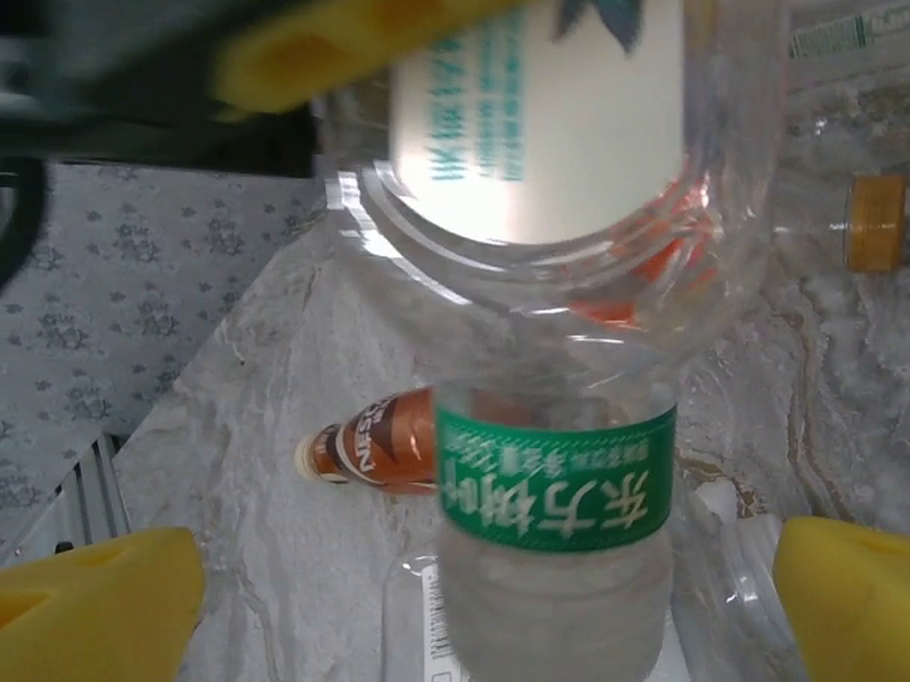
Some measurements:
With the origin at the copper bottle at (375, 436) and x increasing to the left in the image, is the orange-capped bottle at (870, 221)'s x coordinate negative or positive?
1) negative
2) positive
Answer: 1
In image pixels, stepping by dx = x of the orange-capped bottle at (870, 221) minus x of the copper bottle at (375, 436) moves you which way, left or right?
1) left
2) right
Answer: 2
If the robot collected items in top-down order as shown in the photo, which of the copper bottle at (375, 436) or the orange-capped bottle at (870, 221) would be collected earlier?
1) the orange-capped bottle
2) the copper bottle
Answer: 1
